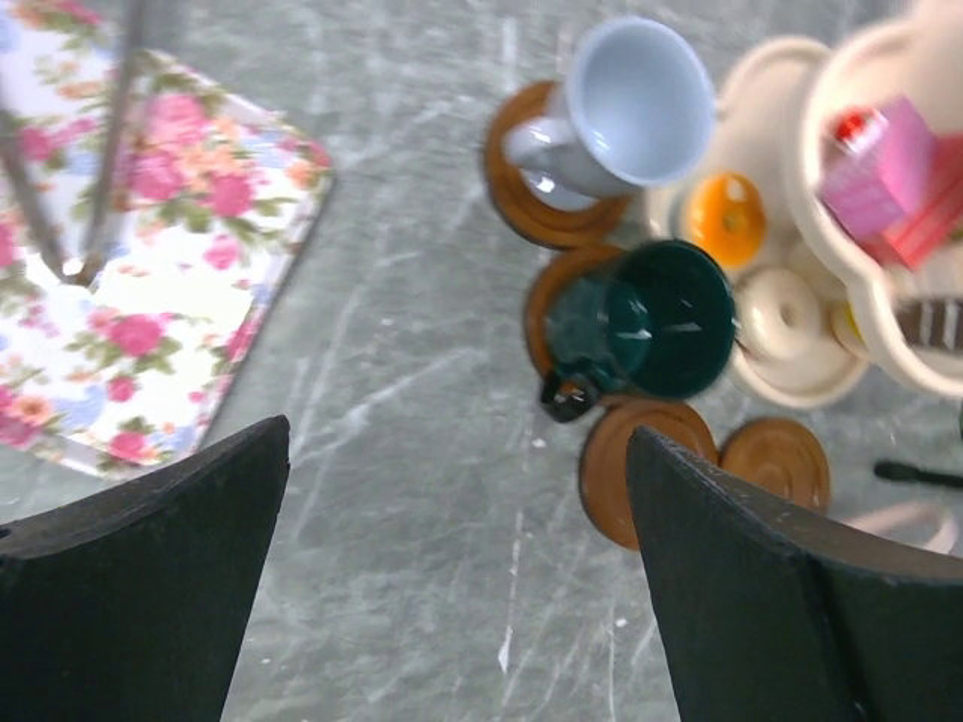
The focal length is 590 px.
Prompt: If this photo were flipped top to bottom, which half would the grey-blue mug at (632, 106) appear in, left or right?
Response: Right.

Prompt: If only the right half of the picture were blacked out, would the dark green mug at (647, 319) be mostly blacked out too?
Response: Yes.

Prompt: After flipping this image so left swaps with right, is the dark green mug at (647, 319) on the right or left?
Response: Left.

